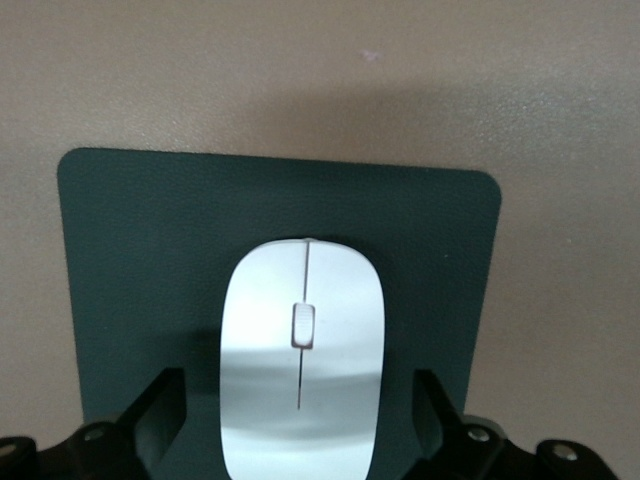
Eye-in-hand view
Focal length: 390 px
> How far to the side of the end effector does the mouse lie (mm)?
right: 4 millimeters
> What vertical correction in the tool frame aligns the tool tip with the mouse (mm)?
up: 34 millimeters
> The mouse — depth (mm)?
roughly 134 millimeters
